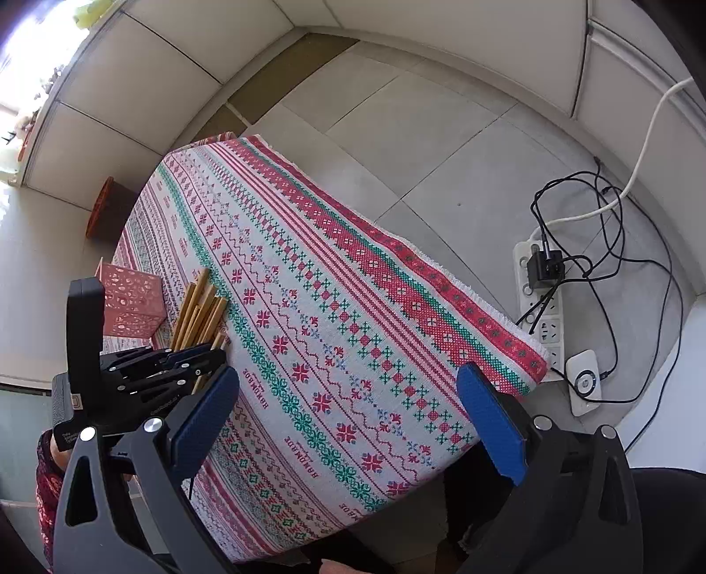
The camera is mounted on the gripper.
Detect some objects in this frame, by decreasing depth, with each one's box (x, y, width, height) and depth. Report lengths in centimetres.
- white power strip: [513, 241, 51, 141], 30.7 cm
- black power adapter: [527, 250, 38, 40], 26.9 cm
- pink basket: [96, 259, 70, 80], 25.7 cm
- patterned tablecloth: [114, 136, 432, 425], 18.4 cm

